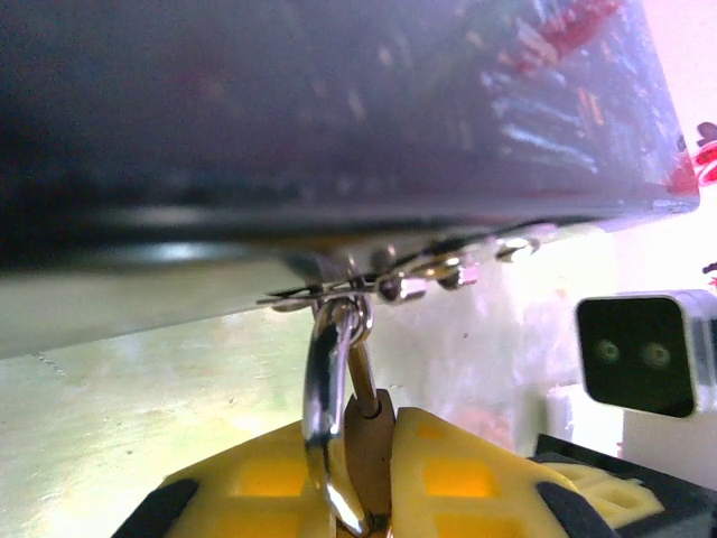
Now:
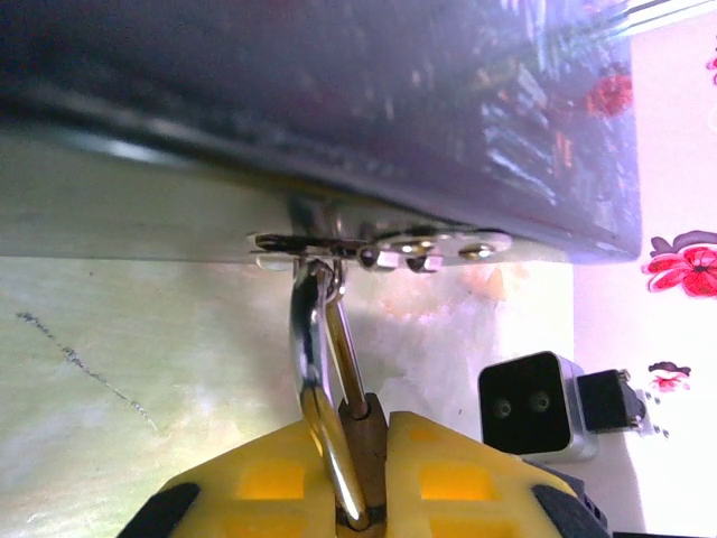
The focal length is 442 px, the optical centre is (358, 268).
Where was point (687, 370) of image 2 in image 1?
out of view
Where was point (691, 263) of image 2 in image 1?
out of view
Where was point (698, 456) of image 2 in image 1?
out of view
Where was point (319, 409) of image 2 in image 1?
moved
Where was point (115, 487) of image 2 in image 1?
[31, 438]
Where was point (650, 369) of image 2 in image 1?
[705, 270]
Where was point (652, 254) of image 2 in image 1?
[699, 144]
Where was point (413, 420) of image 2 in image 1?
on the gripper
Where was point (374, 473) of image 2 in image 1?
on the gripper
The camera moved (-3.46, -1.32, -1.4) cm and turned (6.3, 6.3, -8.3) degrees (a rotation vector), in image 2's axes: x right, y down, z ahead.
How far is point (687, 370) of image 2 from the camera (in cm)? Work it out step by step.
In image 1: out of view, so can't triangulate
Estimated depth ≈ 52.6 cm
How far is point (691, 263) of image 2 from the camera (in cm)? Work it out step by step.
In image 1: out of view, so can't triangulate
Estimated depth ≈ 54.1 cm
